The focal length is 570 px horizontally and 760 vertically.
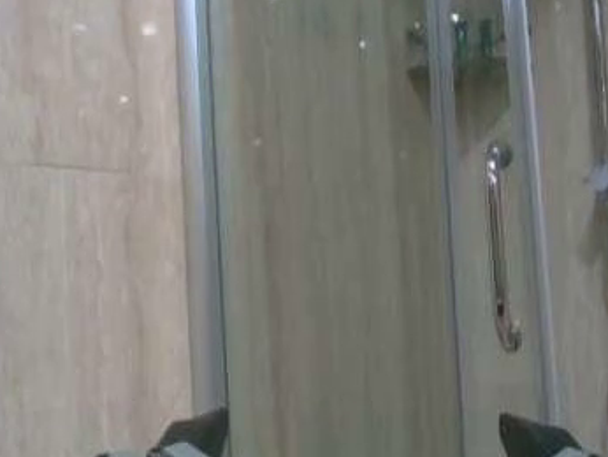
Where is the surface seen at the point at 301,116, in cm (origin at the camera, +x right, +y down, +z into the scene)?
(-0.1, -10.8, 73.5)

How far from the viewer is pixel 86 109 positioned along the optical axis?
0.714 m

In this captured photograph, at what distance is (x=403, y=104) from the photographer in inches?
24.63

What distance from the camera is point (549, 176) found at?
48.17 inches

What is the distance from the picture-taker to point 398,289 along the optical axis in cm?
62.7

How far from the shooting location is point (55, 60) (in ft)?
2.257

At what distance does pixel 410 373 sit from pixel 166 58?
0.466 metres

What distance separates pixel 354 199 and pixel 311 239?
0.075 m

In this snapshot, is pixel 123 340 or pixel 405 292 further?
pixel 123 340

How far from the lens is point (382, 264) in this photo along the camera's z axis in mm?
643

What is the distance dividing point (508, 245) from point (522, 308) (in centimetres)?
5.0

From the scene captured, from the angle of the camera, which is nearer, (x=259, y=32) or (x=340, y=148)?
(x=340, y=148)

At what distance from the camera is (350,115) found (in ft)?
2.229

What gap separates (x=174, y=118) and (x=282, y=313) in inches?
10.18

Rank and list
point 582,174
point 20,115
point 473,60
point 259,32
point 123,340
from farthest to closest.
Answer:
point 582,174 > point 259,32 > point 123,340 > point 20,115 > point 473,60

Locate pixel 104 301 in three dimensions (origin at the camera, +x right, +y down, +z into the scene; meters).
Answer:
(-0.242, 0.067, 0.714)

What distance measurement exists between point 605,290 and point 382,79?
0.798m

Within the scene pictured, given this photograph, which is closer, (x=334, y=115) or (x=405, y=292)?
(x=405, y=292)

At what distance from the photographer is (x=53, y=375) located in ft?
2.163

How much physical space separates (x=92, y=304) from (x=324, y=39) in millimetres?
372

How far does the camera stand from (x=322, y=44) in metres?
0.714

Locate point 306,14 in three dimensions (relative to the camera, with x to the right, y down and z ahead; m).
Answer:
(0.005, -0.205, 0.732)

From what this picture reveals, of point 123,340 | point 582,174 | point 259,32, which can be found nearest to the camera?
point 123,340
